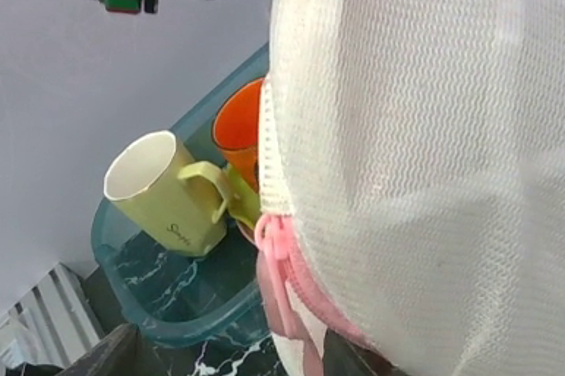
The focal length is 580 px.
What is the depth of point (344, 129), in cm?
9.4
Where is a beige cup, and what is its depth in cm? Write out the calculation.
Position in the image: (176, 196)
Opposite edges: (124, 150), (223, 235)
Size in pixels = √((223 − 124)² + (235 − 150)²) = 130 px
Real size ≈ 12.4 cm
Depth = focal length × real size ÷ size in pixels = 580 × 12.4 ÷ 130 = 55.3 cm
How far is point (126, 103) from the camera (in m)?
0.649
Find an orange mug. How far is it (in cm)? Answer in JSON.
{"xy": [237, 119], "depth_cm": 50.5}
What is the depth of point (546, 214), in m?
0.100
